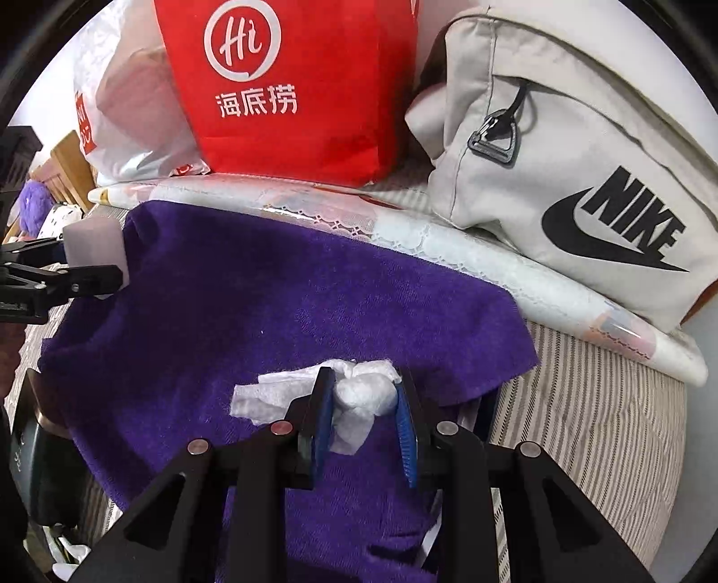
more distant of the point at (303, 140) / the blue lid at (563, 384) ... Blue lid not found.
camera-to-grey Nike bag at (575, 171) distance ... 12 cm.
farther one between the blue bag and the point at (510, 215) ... Not in the image.
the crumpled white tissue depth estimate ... 11 cm.
